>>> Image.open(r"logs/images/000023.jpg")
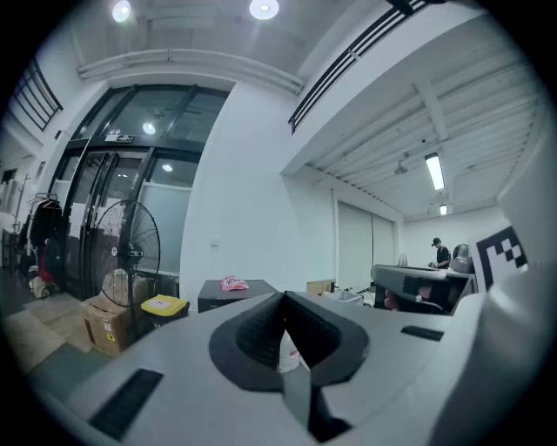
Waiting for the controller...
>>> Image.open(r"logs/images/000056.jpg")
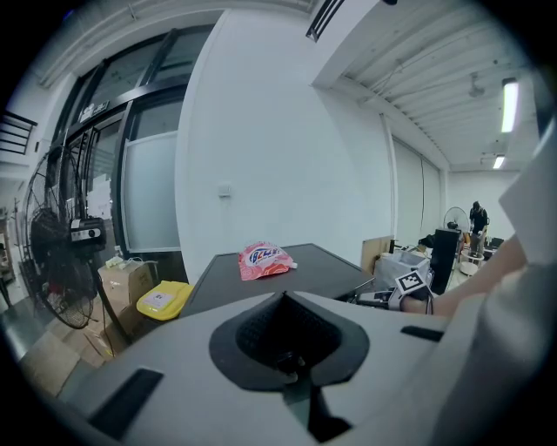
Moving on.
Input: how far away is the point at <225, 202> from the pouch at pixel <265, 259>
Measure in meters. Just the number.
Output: 0.61
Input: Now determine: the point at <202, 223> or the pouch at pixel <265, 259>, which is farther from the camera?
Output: point at <202, 223>
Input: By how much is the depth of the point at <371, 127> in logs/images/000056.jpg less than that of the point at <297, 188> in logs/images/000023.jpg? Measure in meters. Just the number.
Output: 0.88
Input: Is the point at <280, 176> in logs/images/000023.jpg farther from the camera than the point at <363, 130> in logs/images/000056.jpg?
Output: Yes
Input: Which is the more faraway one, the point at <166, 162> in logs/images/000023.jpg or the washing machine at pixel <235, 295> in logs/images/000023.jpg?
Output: point at <166, 162> in logs/images/000023.jpg
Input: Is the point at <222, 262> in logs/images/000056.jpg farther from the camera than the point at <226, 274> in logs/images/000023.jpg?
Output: No
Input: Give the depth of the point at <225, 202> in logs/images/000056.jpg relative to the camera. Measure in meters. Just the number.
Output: 0.92
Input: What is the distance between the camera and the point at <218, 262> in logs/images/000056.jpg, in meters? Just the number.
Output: 0.61
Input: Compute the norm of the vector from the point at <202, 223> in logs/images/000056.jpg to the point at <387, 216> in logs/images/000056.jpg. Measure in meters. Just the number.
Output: 1.97
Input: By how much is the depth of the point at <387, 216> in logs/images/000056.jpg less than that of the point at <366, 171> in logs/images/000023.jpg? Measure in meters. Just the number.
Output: 0.65
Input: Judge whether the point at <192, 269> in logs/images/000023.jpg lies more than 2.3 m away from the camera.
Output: No
